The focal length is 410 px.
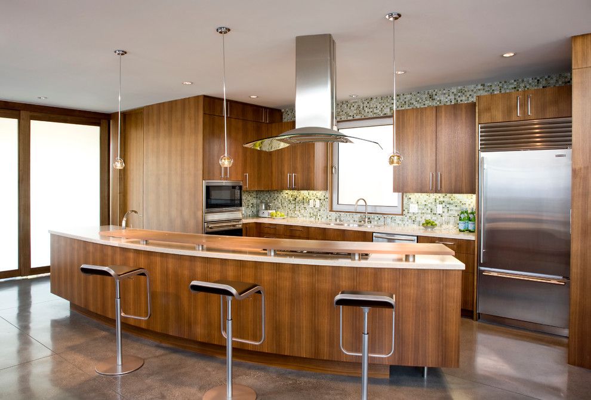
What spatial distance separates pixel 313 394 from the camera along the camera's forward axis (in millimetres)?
2947

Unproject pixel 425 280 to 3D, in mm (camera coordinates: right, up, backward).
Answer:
(964, -596, -3070)

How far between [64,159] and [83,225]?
46.9 inches

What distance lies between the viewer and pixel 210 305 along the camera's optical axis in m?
3.58

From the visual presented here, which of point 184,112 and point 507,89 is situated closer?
point 507,89

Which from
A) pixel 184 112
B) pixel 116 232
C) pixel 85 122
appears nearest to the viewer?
pixel 116 232

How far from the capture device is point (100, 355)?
3672 millimetres

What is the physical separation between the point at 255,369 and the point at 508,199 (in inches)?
125

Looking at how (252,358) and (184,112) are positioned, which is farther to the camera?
(184,112)

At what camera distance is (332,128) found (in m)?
3.60

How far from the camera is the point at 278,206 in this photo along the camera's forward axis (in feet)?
24.0

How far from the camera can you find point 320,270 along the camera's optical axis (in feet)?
10.5

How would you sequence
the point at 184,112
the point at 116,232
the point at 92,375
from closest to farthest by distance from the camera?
the point at 92,375
the point at 116,232
the point at 184,112

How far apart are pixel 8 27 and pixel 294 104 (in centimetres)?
414

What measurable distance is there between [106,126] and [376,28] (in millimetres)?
5867

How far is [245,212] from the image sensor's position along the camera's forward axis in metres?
7.20

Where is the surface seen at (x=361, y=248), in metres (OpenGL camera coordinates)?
(0.53, -0.38, -3.30)

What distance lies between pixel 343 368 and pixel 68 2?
338 centimetres

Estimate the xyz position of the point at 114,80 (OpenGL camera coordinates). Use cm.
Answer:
(-224, 148, -512)

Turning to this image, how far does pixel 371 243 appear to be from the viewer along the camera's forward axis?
3.64m

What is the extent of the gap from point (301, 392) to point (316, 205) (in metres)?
4.02

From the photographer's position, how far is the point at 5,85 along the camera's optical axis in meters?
5.34

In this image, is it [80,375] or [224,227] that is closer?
[80,375]
